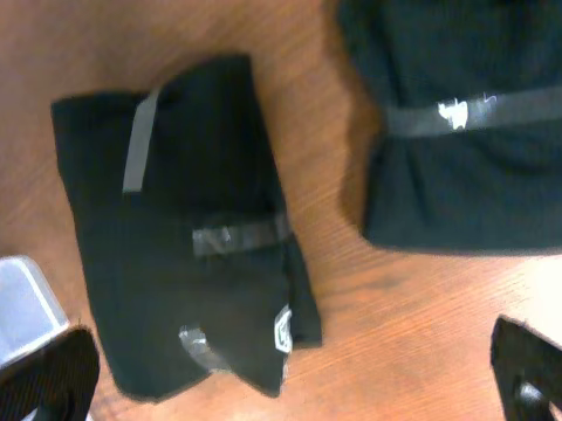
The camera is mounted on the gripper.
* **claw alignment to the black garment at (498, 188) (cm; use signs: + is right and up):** [10, 1]
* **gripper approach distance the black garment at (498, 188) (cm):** 9
